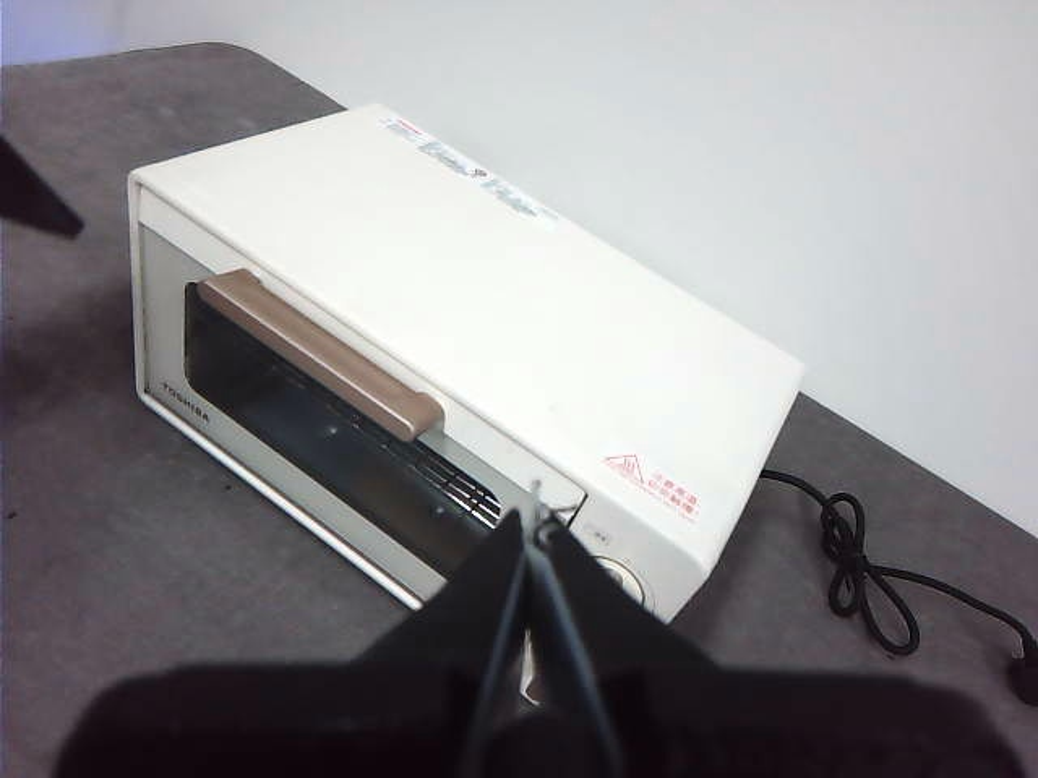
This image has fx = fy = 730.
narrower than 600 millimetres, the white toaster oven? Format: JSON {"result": true}
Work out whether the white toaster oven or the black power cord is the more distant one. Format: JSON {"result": "black power cord"}
